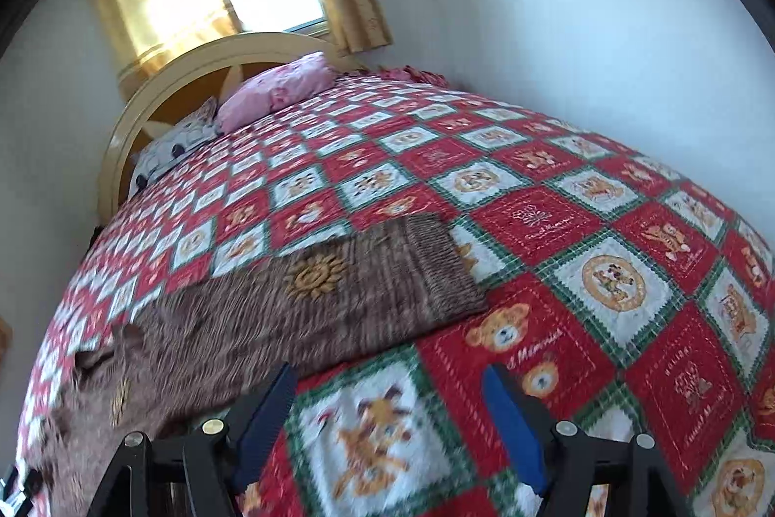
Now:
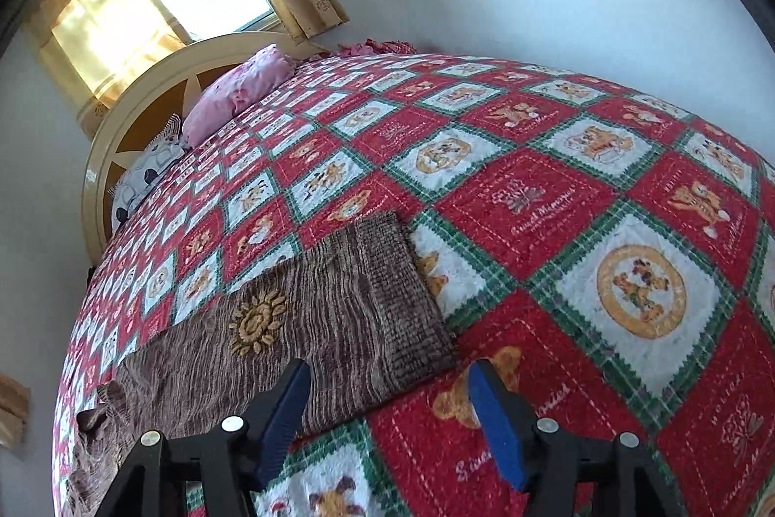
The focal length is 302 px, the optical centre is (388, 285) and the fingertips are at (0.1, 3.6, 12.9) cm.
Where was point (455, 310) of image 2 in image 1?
[483, 279]
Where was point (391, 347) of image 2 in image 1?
[438, 294]
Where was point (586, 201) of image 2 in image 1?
[580, 225]
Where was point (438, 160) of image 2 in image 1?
[472, 184]
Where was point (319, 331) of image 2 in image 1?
[375, 284]
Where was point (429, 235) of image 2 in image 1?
[464, 233]
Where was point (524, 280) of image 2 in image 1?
[532, 266]
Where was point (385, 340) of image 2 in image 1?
[432, 291]
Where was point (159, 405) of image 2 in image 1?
[193, 340]
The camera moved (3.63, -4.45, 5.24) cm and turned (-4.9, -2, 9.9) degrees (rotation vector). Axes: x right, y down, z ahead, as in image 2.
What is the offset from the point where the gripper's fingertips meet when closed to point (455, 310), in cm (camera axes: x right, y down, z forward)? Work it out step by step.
Same point in image 1: (483, 279)
Lens distortion: small
Without the rotation = (483, 279) rotated by (4.9, 2, -9.9) degrees = (491, 235)
Disparity in y = 235 − 310 = -75 px
Pixels from centre = 235 − 285 = -50 px
Depth = (focal length × move down − pixels from centre × move ahead) / disparity = (302 × (-4.45) − (-50) × 5.24) / (-75) = (-1343.9 − (-262)) / (-75) = -1081.9 / (-75) = 14.4 cm
Right of the camera = (x − centre x) × depth / focal length = (455 − 388) × 14.4 / 302 = 3.2 cm
Down from the camera = (y − centre y) × depth / focal length = (310 − 285) × 14.4 / 302 = 1.2 cm
From the fingertips = (right, down, depth) − fingertips = (3.2, 1.2, 14.4) − (0.1, 3.6, 12.9) = (3.1, -2.4, 1.5) cm
Would closing now pinch that exact spot? no
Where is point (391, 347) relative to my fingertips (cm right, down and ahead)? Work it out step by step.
Same point in image 1: (438, 294)
Lens distortion: small
Without the rotation = (438, 294) rotated by (4.9, 2, -9.9) degrees = (448, 259)
Disparity in y = 259 − 347 = -88 px
Pixels from centre = 259 − 285 = -26 px
Depth = (focal length × move down − pixels from centre × move ahead) / disparity = (302 × (-4.45) − (-26) × 5.24) / (-88) = (-1343.9 − (-136.24)) / (-88) = -1207.66 / (-88) = 13.7 cm
Right of the camera = (x − centre x) × depth / focal length = (391 − 388) × 13.7 / 302 = 0.1 cm
Down from the camera = (y − centre y) × depth / focal length = (347 − 285) × 13.7 / 302 = 2.8 cm
From the fingertips = (right, down, depth) − fingertips = (0.1, 2.8, 13.7) − (0.1, 3.6, 12.9) = (0.0, -0.8, 0.8) cm
Would closing now pinch that exact spot? maybe
